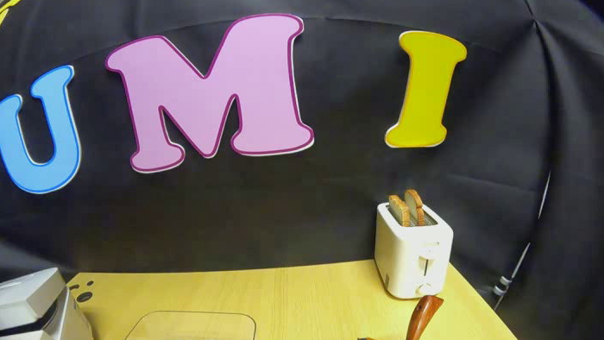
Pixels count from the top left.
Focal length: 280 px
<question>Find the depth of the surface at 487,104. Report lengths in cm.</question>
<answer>53.8 cm</answer>
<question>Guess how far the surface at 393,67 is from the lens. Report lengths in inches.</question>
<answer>19.4 in</answer>
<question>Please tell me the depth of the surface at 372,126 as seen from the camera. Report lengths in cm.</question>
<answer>53.7 cm</answer>
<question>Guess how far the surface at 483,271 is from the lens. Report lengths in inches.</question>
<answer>24.2 in</answer>
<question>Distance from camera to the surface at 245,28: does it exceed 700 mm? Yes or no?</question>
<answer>no</answer>
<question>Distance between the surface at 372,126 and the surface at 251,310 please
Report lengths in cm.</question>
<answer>49.1 cm</answer>
